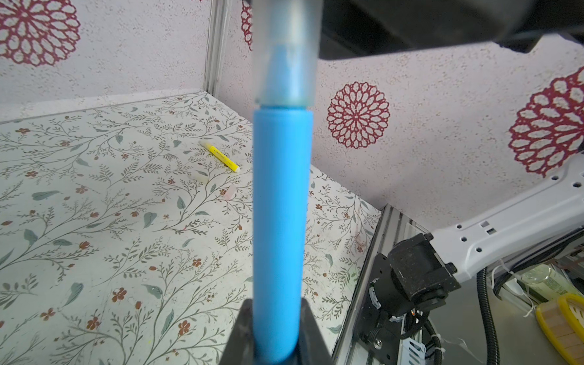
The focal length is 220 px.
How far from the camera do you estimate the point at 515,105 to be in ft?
1.532

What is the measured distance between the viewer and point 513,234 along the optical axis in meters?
0.289

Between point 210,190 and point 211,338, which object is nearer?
point 211,338

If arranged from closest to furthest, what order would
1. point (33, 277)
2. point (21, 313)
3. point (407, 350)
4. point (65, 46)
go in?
1. point (21, 313)
2. point (33, 277)
3. point (407, 350)
4. point (65, 46)

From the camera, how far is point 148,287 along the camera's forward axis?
0.971 ft

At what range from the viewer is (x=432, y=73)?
50.9cm

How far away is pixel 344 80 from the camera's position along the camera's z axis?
2.006 feet

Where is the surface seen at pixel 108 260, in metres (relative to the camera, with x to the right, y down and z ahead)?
(-0.266, 0.106, 0.299)

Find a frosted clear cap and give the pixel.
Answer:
[287, 68]

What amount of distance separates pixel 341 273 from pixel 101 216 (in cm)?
43.5

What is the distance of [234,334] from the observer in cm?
7.0

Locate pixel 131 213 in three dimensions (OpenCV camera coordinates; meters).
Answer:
(-0.278, 0.051, 0.361)

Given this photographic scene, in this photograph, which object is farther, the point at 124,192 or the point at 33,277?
the point at 124,192

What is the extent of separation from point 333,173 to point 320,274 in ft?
1.211

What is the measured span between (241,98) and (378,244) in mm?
632

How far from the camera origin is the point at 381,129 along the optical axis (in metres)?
0.607

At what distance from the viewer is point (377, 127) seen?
2.010 ft

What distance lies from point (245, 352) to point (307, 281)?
356mm
